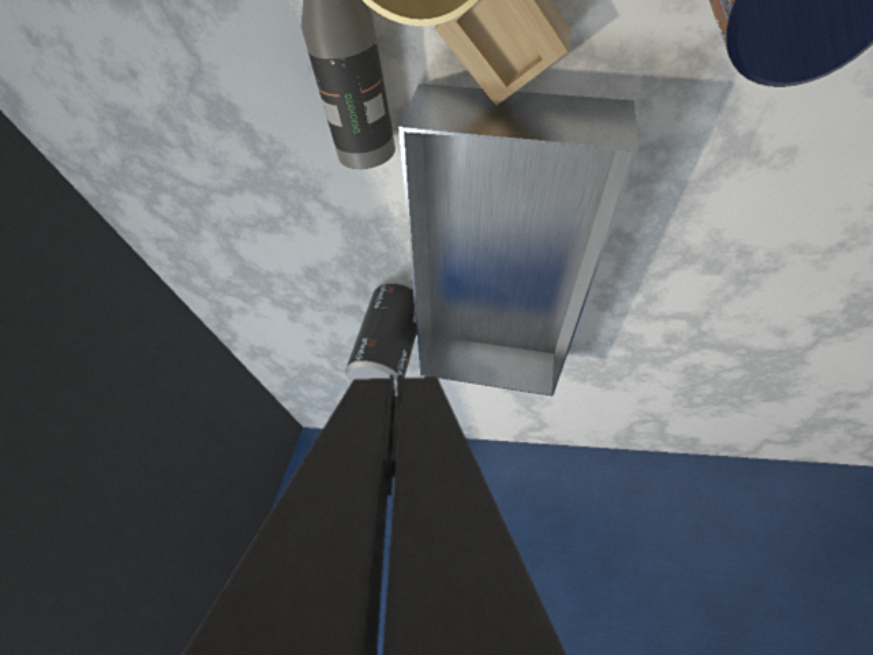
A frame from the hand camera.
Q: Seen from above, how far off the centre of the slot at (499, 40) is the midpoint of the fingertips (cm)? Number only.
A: 4.8
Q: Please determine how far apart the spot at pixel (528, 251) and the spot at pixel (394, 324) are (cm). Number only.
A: 16.7
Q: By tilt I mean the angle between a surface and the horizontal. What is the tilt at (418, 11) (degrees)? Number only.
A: 90
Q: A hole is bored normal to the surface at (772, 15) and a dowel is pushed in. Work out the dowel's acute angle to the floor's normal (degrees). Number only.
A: 0
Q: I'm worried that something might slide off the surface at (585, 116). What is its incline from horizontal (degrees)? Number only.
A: 90
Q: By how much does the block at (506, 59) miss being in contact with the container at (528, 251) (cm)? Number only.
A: 0.5
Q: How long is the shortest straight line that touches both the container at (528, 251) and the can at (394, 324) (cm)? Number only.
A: 0.5
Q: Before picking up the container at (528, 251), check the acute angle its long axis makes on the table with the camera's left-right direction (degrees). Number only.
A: 89
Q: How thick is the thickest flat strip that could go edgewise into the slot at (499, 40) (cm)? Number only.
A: 3.0
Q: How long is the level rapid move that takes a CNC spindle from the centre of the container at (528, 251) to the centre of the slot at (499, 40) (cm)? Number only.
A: 22.0
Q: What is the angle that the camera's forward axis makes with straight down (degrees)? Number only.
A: 54
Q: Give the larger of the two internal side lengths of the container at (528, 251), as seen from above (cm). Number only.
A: 33.5
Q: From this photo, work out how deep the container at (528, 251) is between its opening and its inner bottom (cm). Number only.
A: 6.3
